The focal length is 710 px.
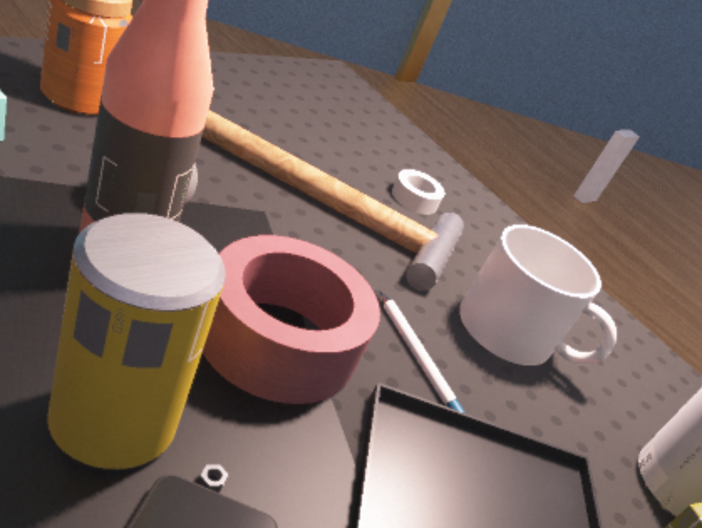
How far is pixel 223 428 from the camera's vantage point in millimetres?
414

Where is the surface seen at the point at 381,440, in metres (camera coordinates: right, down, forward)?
(0.019, 0.113, 0.446)

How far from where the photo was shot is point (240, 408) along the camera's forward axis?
1.412ft

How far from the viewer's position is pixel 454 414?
0.48 meters

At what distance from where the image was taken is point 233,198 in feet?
2.00

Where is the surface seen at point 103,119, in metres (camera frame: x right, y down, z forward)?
(-0.143, -0.082, 0.424)

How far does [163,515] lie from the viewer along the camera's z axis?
34.8 cm

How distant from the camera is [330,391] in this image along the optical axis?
0.46 m

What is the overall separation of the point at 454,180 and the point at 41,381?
1.721 ft

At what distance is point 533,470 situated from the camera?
473 millimetres

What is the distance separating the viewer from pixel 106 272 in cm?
30.2

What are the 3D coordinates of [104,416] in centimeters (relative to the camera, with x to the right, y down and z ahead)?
(-11.7, 7.3, 33.8)

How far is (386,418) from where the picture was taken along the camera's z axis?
1.519 feet

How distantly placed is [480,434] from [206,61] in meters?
0.30
